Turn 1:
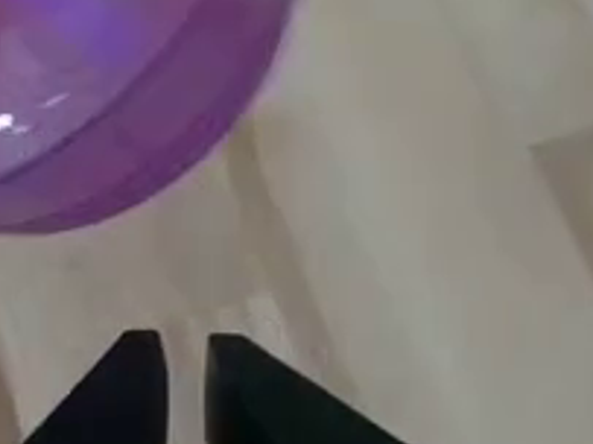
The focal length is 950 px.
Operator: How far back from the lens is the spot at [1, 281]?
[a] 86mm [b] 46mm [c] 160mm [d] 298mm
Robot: [d] 298mm
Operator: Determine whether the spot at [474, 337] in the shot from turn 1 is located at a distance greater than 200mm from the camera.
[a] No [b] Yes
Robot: [b] Yes
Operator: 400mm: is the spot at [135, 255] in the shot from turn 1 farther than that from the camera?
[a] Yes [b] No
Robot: [b] No
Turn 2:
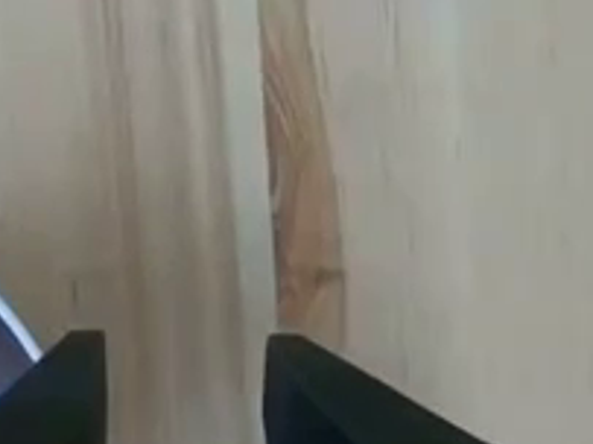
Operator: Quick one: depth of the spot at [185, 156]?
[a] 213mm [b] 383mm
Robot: [a] 213mm
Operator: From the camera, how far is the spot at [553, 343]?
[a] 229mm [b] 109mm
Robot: [a] 229mm
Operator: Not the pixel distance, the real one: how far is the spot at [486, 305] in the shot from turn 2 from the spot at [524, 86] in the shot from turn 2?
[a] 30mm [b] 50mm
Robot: [b] 50mm
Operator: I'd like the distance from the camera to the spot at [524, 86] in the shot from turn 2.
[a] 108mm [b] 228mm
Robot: [b] 228mm
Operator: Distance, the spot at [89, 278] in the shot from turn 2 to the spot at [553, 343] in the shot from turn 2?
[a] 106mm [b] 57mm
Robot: [a] 106mm
